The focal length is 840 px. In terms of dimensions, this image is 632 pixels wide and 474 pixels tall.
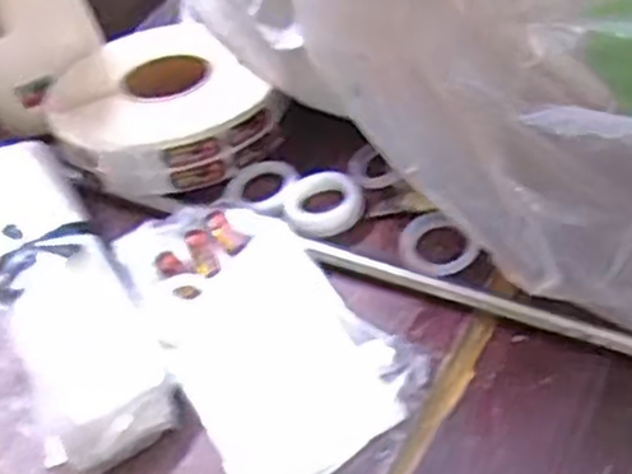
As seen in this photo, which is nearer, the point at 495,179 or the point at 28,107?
the point at 495,179

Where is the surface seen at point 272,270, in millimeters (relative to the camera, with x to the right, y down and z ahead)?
(-31, 24, 628)

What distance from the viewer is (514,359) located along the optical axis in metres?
0.537

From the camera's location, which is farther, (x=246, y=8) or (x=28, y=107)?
(x=28, y=107)

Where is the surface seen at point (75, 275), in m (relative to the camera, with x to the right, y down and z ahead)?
(-0.168, 0.027, 0.633)

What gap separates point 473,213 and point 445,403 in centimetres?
13.3

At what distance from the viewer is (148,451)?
55.2 cm

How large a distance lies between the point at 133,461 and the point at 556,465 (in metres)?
0.259

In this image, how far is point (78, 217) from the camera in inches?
26.77

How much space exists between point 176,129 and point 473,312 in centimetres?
28.9

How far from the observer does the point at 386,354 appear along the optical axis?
0.539 m

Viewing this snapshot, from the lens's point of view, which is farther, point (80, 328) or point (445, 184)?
point (80, 328)

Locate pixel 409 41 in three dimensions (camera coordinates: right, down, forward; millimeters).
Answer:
(54, -113, 477)

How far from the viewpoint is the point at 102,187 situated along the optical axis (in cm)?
72.1

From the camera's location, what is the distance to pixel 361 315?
1.910 ft

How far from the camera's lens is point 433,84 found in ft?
1.533

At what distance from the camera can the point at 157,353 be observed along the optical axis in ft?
1.995

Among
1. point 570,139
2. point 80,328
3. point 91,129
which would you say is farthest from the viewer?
point 91,129

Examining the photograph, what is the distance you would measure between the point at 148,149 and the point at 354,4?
0.258 m

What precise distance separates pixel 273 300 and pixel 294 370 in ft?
0.214

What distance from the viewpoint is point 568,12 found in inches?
18.40

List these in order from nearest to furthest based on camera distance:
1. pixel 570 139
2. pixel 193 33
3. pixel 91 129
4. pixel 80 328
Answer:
pixel 570 139 → pixel 80 328 → pixel 91 129 → pixel 193 33

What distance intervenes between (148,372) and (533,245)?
28.5cm
